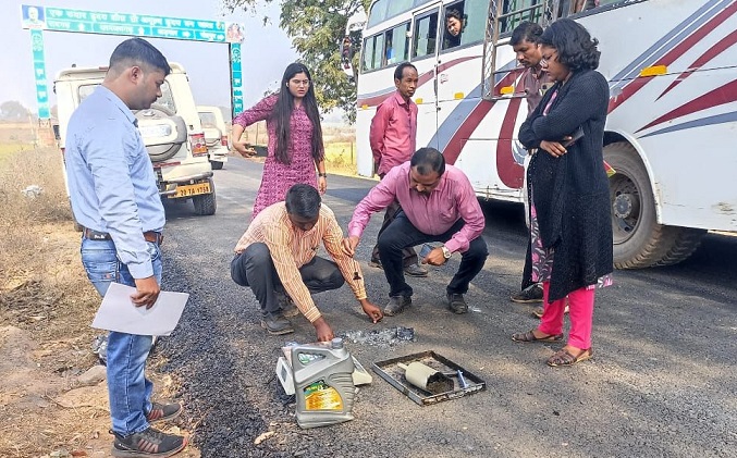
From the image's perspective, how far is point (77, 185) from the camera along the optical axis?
6.89 feet

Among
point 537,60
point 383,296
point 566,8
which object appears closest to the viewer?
point 537,60

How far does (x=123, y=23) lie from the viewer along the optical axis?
20422mm

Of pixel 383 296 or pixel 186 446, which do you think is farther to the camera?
pixel 383 296

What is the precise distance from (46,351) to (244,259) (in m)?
1.42

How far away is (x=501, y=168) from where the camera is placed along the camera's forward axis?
6.45 meters

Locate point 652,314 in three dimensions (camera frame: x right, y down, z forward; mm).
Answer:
(1959, 593, 3861)

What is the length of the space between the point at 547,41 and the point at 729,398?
1961mm

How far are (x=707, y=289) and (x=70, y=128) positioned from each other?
4.53 meters

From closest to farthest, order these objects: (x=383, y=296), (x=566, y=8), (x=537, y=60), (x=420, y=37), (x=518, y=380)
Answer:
(x=518, y=380), (x=537, y=60), (x=383, y=296), (x=566, y=8), (x=420, y=37)

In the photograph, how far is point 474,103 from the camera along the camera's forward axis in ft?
22.0

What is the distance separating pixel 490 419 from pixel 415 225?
1.75 meters

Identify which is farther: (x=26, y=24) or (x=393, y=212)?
(x=26, y=24)

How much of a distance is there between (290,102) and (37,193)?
24.6ft

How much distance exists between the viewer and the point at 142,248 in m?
2.09

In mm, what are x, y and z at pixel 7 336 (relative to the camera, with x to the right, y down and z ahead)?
(-2439, 727, 3779)

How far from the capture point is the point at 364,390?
2.81 metres

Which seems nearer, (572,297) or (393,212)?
(572,297)

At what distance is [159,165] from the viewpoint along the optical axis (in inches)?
289

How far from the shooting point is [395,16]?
28.5 feet

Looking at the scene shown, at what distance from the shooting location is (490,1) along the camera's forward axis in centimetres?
616

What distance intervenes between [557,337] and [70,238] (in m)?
6.25

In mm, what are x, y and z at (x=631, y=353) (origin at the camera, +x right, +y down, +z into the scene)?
(1515, 714, 3221)
